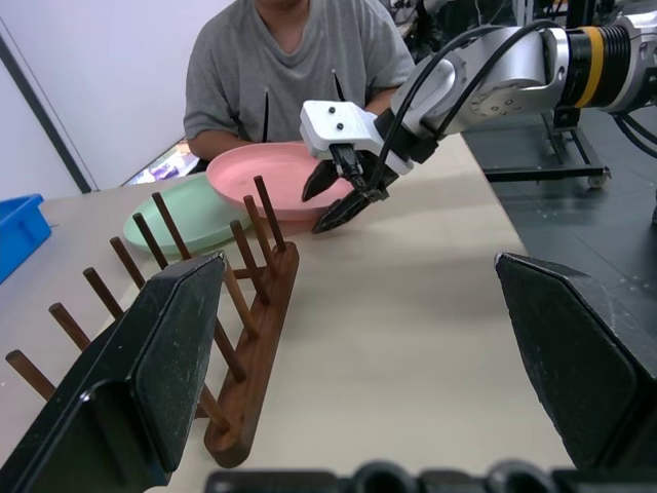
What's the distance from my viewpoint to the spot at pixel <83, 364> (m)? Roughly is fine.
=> 0.06 m.
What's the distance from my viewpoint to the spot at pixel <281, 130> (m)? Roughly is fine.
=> 0.87 m.
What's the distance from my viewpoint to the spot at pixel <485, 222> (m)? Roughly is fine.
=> 0.41 m.
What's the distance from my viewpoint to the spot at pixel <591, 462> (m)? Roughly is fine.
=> 0.07 m.
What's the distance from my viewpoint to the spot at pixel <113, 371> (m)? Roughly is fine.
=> 0.06 m.
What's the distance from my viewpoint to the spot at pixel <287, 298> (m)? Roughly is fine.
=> 0.37 m.
